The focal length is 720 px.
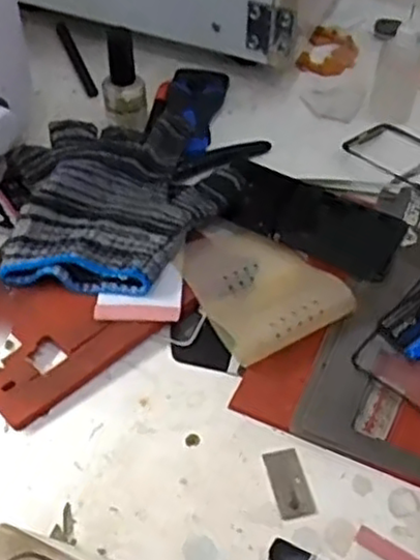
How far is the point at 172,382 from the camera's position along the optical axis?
0.424 m

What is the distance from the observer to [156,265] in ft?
1.474

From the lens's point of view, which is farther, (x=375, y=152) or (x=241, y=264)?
(x=375, y=152)

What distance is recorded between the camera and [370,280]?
18.15 inches

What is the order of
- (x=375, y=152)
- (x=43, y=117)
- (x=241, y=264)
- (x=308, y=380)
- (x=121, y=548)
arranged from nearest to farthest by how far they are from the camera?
(x=121, y=548) → (x=308, y=380) → (x=241, y=264) → (x=375, y=152) → (x=43, y=117)

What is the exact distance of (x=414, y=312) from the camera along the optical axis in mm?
440

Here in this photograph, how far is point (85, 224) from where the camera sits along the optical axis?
18.56 inches

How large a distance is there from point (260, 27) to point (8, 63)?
0.636 ft

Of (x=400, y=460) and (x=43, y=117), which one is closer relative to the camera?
(x=400, y=460)

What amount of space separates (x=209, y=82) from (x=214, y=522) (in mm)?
360

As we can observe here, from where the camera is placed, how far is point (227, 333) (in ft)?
1.397

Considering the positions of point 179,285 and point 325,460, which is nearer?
point 325,460

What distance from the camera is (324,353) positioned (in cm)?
42.5

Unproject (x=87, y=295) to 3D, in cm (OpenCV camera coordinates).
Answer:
(-7.4, 1.0, 44.9)

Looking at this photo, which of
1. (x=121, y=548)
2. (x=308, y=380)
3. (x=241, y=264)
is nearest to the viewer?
(x=121, y=548)

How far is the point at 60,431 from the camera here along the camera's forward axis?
0.404 m

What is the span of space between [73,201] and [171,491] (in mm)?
197

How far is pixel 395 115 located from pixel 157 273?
0.854 ft

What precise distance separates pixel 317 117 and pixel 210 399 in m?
0.277

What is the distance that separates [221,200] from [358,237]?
0.096 m

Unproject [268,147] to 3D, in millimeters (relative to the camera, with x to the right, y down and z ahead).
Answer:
(45, -100, 549)

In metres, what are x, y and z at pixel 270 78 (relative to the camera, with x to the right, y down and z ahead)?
(0.051, -0.168, 0.605)

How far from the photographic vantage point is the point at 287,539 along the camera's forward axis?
36.4cm
